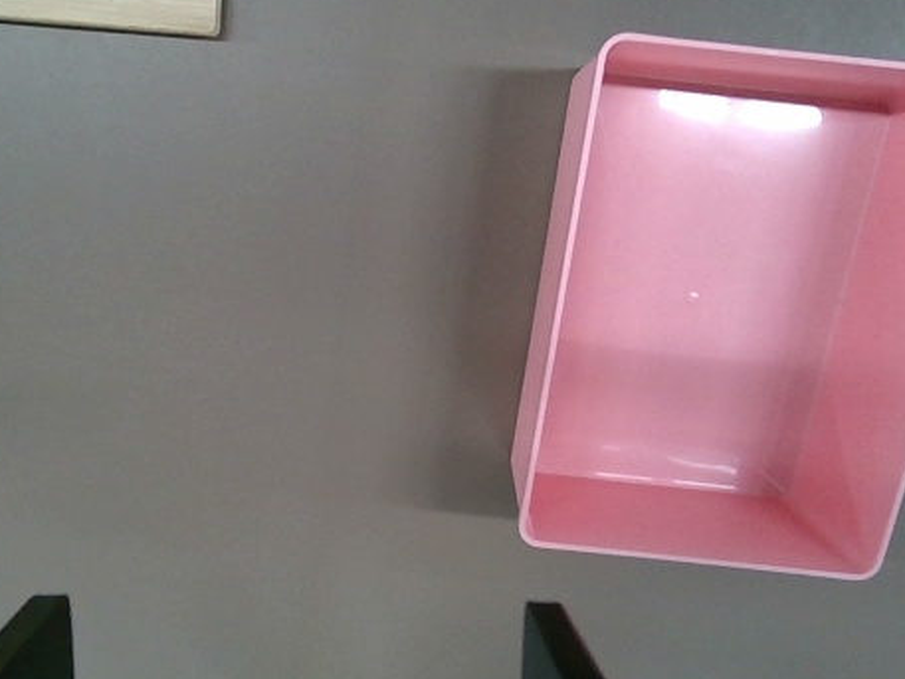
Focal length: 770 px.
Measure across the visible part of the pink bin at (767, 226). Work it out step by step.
Actual size ≈ 32.4 cm
Opposite edges: (724, 562), (779, 52)
Size in the image = √((779 - 724)² + (562 - 52)²) = 513 px
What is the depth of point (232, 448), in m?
0.602
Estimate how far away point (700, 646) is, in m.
0.630
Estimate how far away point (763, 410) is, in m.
0.577
